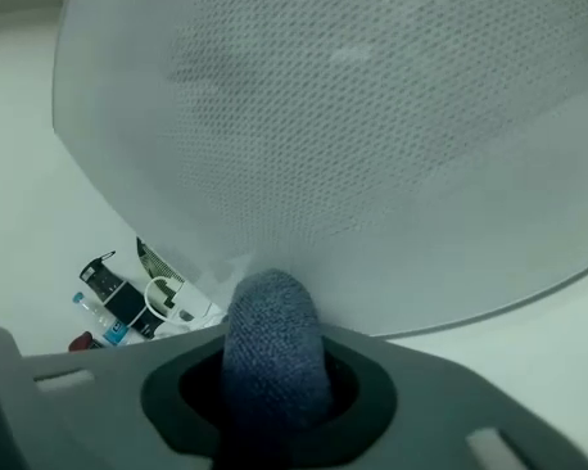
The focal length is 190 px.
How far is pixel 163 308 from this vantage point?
484mm

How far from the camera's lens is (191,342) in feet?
0.24

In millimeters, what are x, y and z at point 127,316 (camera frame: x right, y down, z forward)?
(-412, 213, 372)

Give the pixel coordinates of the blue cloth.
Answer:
(274, 333)

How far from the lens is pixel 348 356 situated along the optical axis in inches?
2.67

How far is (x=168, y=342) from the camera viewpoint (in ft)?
0.22

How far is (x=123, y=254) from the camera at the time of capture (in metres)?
0.46

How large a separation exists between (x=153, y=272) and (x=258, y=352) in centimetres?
53.4

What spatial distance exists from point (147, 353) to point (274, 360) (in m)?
0.05

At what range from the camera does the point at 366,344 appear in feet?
0.25

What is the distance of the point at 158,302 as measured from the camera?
493 mm

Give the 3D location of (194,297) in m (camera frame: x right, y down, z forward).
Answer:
(-0.135, 0.087, 0.241)

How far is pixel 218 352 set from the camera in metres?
0.07
